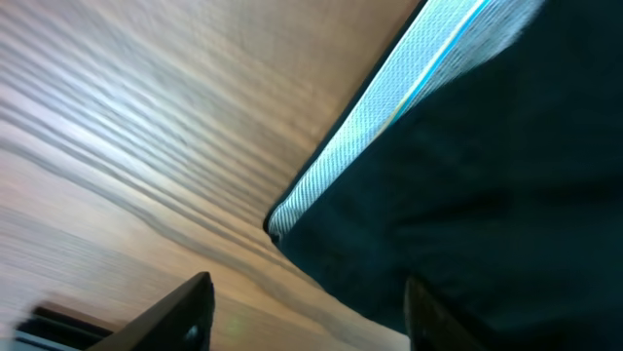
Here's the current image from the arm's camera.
Relative to the gripper, how far over to the left or right is the dark cloth near (x=474, y=204)? Use centimetres. Round it.

9cm right.

Along the gripper's pointing direction, how far is the fingertip plane from the dark cloth near (x=474, y=204)? Use centimetres. Round it.

~8cm.

